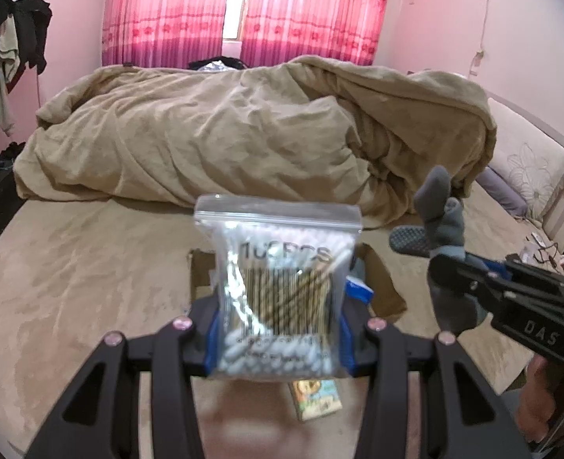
Operator: the small colourful packet at column 316, row 395 vs the open cardboard box at column 383, row 286, which is further away
Robot: The open cardboard box is the farther one.
Operator: Can you tell me which is farther away, the point at column 204, row 151 or the socks at column 443, row 224?
Robot: The point at column 204, row 151 is the more distant one.
Operator: Report the depth value at the point at column 165, row 41. (in metres)
Robot: Depth: 1.689 m.
Operator: What's the camera depth reading for the point at column 417, row 101, in metres?
Robot: It's roughly 0.316 m from the lens.
Operator: From where this photo was taken, how far away is the point at column 306, row 239, in metres?
Robot: Roughly 0.105 m from the viewpoint.
